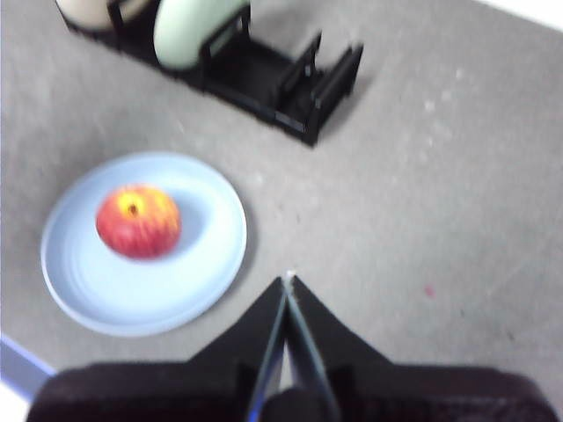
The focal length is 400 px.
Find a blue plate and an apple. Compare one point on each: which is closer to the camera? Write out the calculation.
Blue plate: at (118, 294), depth ≈ 39.5 cm
Apple: at (137, 219), depth ≈ 35.8 cm
Comparison: 35.8 < 39.5
Closer to the camera: apple
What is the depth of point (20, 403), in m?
0.35
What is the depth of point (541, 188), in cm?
48.7
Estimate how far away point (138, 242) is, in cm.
35.9
